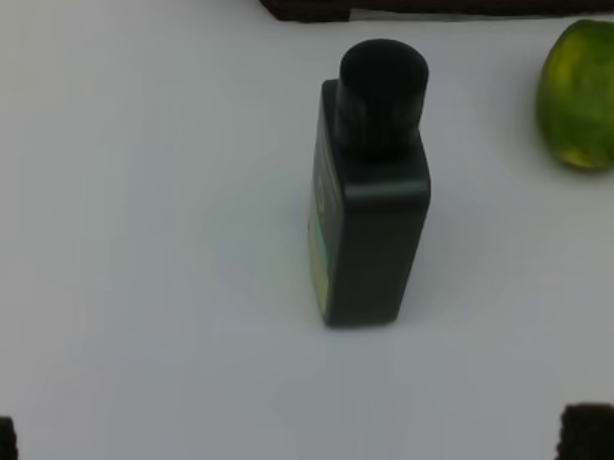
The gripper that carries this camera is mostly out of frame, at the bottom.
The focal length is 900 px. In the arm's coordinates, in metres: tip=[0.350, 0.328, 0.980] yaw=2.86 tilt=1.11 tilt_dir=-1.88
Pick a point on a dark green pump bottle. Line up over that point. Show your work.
Dark green pump bottle: at (370, 170)
Spot straight below the gripper: below the picture
Offset right in the picture ~ 0.047 m
Offset up in the picture ~ 0.174 m
Picture right, in the arm's axes = (cos(yaw), sin(yaw)) = (cos(2.86), sin(2.86)) = (-0.961, 0.278)
Picture up, in the arm's axes = (-sin(yaw), cos(yaw)) = (-0.278, -0.961)
Move = offset right * picture right + offset up * picture up = 0.047 * (-0.961, 0.278) + 0.174 * (-0.278, -0.961) = (-0.094, -0.154) m
Goal = tip + move = (0.350, 0.328) + (-0.094, -0.154) = (0.256, 0.174) m
Distance to move = sqrt((-0.094)**2 + (-0.154)**2) = 0.180 m
Lined up already (within 0.02 m)? 0.180 >= 0.02, so no
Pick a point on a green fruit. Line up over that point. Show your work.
Green fruit: at (607, 73)
Spot straight below the gripper: below the picture
Offset right in the picture ~ 0.175 m
Offset up in the picture ~ 0.277 m
Picture right, in the arm's axes = (cos(yaw), sin(yaw)) = (cos(2.86), sin(2.86)) = (-0.961, 0.278)
Picture up, in the arm's axes = (-sin(yaw), cos(yaw)) = (-0.278, -0.961)
Move = offset right * picture right + offset up * picture up = 0.175 * (-0.961, 0.278) + 0.277 * (-0.278, -0.961) = (-0.245, -0.218) m
Goal = tip + move = (0.350, 0.328) + (-0.245, -0.218) = (0.105, 0.110) m
Distance to move = sqrt((-0.245)**2 + (-0.218)**2) = 0.328 m
Lined up already (within 0.02 m)? 0.328 >= 0.02, so no
